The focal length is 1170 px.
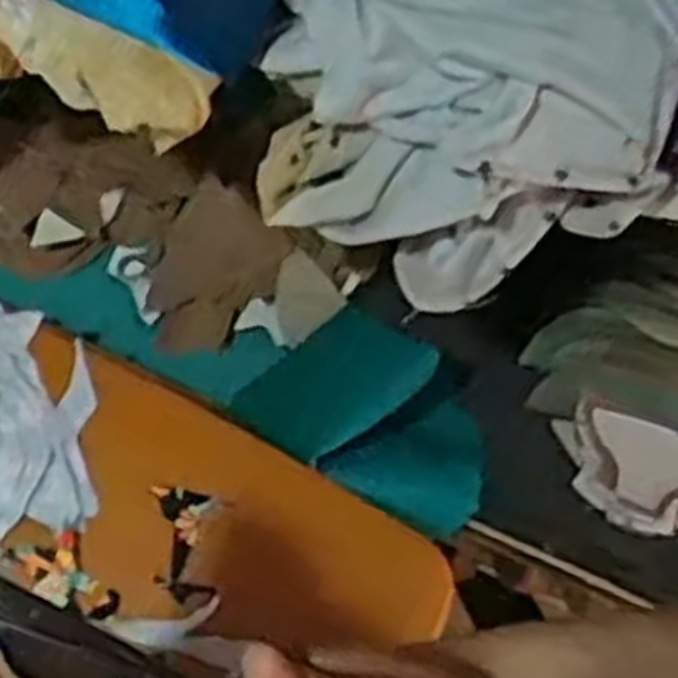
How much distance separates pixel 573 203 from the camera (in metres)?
0.563

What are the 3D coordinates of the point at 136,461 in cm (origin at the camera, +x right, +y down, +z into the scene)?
(-11.3, 6.7, 64.9)

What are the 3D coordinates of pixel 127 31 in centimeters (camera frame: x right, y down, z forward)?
(-10.5, -15.2, 56.8)

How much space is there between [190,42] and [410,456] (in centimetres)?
30.3

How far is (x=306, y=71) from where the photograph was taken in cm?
56.6

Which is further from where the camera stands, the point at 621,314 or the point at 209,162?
the point at 209,162

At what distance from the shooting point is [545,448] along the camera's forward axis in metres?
0.772

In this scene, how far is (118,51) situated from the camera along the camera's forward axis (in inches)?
22.52

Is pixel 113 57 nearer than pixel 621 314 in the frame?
Yes

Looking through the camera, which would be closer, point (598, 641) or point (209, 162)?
point (598, 641)

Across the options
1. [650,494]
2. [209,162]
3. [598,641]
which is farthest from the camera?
[209,162]

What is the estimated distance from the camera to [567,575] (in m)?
0.748

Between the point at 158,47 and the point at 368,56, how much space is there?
107 millimetres

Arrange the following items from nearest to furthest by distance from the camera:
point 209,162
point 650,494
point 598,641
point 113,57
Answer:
1. point 598,641
2. point 113,57
3. point 650,494
4. point 209,162

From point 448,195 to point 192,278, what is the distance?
0.294m

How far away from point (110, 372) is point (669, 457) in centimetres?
34.0

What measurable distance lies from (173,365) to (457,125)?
13.23 inches

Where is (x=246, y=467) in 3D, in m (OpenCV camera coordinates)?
(-0.052, 0.070, 0.651)

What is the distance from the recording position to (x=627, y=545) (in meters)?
0.751

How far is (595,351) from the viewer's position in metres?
0.763

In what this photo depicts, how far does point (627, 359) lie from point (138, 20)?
1.255 feet

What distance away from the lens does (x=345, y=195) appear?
0.585 metres

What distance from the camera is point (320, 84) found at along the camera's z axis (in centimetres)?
56.3
